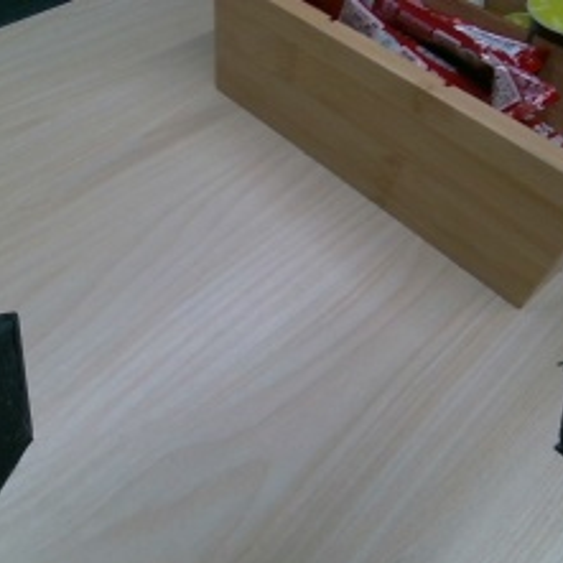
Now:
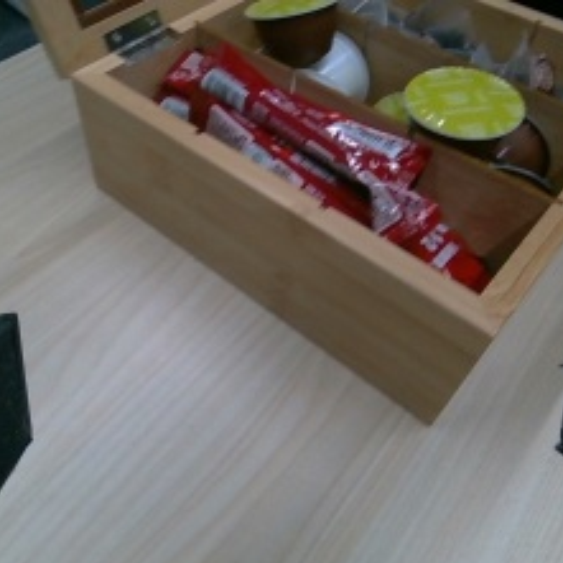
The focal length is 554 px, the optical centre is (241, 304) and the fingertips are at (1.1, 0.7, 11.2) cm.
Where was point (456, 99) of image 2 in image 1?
out of view
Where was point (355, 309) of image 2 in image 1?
[464, 185]
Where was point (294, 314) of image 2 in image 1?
[398, 200]
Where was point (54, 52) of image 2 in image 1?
out of view
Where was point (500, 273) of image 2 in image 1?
out of view
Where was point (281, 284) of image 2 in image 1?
[391, 168]
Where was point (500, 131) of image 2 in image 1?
out of view
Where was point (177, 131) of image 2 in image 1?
[311, 17]
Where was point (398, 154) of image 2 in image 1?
[517, 53]
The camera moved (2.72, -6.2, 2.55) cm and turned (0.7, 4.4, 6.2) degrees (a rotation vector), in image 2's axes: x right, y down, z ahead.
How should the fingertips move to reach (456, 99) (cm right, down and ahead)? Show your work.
Match in image 1: out of view, so can't triangulate
Depth ≈ 24.9 cm
Right of the camera = (x - centre x) * depth / focal length = (456 - 241) * 24.9 / 554 = 9.7 cm
Down from the camera = (y - centre y) * depth / focal length = (99 - 304) * 24.9 / 554 = -9.2 cm
From the fingertips = (right, down, depth) - fingertips = (9.7, -9.2, 24.9) - (1.1, 0.7, 11.2) = (8.6, -9.9, 13.7) cm
Would closing now pinch that exact spot? no
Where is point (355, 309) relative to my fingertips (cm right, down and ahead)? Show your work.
Match in image 1: (464, 185)
Lens distortion: small
Without the rotation = (464, 185) rotated by (-0.7, -4.4, -6.2) degrees = (402, 175)
Disparity in y = 175 - 309 = -134 px
Pixels from centre = 175 - 304 = -129 px
Depth = (focal length * move down - pixels from centre * move ahead) / disparity = (554 * (-6.2) - (-129) * 2.55) / (-134) = (-3434.8 - (-328.95)) / (-134) = -3105.85 / (-134) = 23.2 cm
Right of the camera = (x - centre x) * depth / focal length = (355 - 241) * 23.2 / 554 = 4.8 cm
Down from the camera = (y - centre y) * depth / focal length = (309 - 304) * 23.2 / 554 = 0.2 cm
From the fingertips = (right, down, depth) - fingertips = (4.8, 0.2, 23.2) - (1.1, 0.7, 11.2) = (3.7, -0.5, 12.0) cm
Would closing now pinch that exact spot? no
